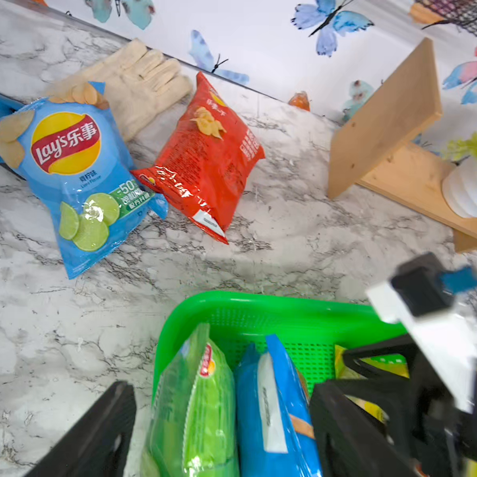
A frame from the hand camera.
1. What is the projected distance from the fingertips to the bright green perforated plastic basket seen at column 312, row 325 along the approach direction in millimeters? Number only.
231
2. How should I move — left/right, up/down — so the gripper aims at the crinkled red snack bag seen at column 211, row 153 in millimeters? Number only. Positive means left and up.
(14, 23)
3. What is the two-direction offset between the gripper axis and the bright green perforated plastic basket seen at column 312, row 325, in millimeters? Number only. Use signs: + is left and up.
(-130, -184)
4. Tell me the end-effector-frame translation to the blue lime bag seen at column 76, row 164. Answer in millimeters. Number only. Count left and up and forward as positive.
(170, 23, 256)
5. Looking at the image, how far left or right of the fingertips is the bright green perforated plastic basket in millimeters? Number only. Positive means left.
-130
